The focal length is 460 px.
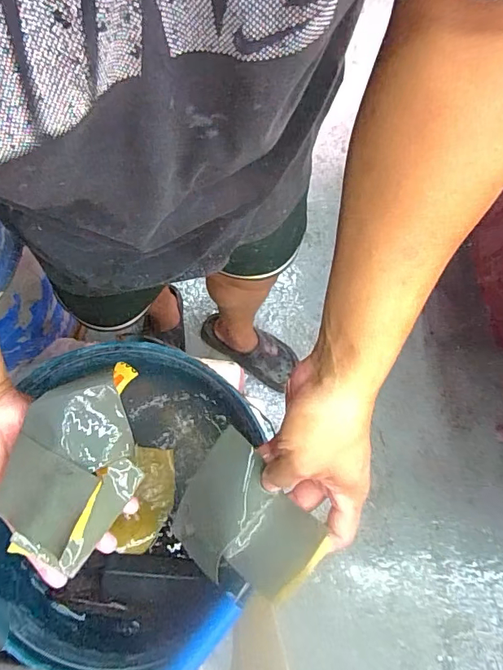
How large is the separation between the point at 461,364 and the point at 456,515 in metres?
0.391

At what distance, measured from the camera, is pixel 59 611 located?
0.489 meters

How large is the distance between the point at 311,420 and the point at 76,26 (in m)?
0.272

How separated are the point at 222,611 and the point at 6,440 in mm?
238

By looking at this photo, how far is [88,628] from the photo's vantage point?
19.32 inches

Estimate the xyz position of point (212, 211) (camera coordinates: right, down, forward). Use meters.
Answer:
(-0.037, -0.111, 0.402)

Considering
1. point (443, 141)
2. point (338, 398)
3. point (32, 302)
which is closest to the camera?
point (443, 141)

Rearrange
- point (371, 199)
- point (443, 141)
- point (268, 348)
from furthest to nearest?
point (268, 348), point (371, 199), point (443, 141)

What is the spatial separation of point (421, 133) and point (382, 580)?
1.186 metres

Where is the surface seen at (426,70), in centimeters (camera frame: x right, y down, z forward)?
(9.3, -14.3, 25.0)

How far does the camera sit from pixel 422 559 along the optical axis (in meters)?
1.225

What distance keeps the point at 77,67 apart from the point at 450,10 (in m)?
0.190

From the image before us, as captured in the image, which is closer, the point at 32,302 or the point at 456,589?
the point at 32,302

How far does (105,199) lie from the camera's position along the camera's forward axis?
0.339 m

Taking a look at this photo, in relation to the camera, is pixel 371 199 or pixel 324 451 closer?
pixel 371 199

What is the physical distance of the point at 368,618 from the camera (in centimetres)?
116.7

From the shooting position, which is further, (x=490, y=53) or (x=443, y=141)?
(x=443, y=141)

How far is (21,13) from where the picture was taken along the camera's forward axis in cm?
18.6

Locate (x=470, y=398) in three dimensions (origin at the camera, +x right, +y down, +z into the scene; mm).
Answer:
(585, 166, 1326)

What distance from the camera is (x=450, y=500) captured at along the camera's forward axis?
1277mm

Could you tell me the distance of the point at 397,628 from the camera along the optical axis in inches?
46.17

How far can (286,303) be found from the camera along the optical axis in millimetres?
1302

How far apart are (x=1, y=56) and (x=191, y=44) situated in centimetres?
9.5
